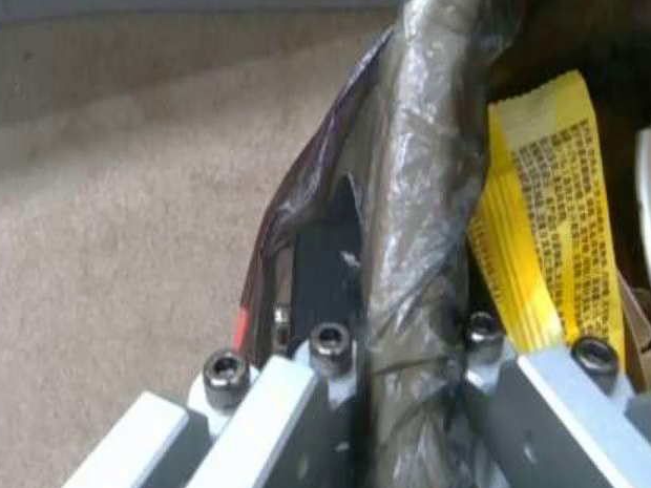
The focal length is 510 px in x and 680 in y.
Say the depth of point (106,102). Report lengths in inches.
20.1

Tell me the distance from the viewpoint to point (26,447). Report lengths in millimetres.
381

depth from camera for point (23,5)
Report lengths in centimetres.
53.6

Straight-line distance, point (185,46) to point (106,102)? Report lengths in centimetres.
9.4

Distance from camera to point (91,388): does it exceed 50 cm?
no

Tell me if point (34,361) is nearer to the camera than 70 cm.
yes

